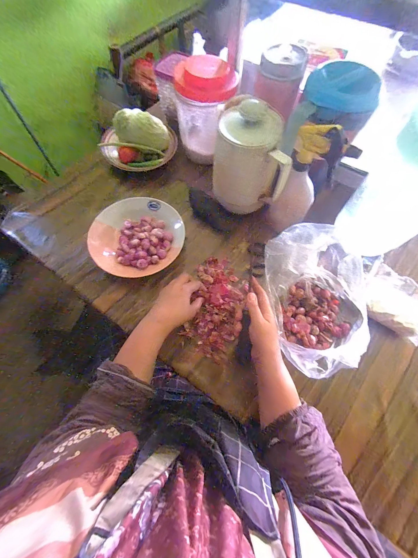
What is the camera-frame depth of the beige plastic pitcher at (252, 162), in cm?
45.0
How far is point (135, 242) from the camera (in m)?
0.485
